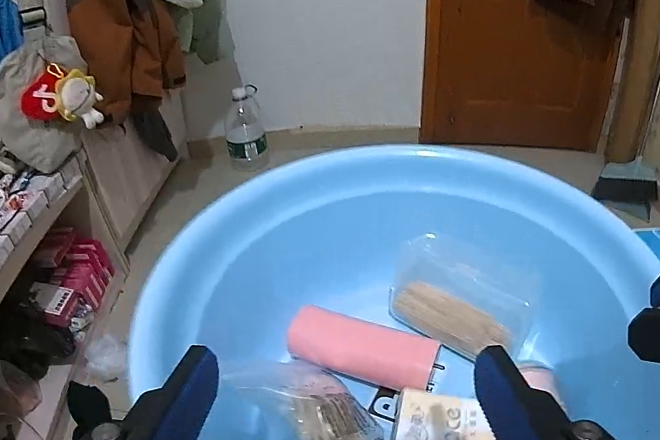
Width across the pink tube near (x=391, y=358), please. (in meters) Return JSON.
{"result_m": 0.032}

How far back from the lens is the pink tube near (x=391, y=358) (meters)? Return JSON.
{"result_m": 0.208}

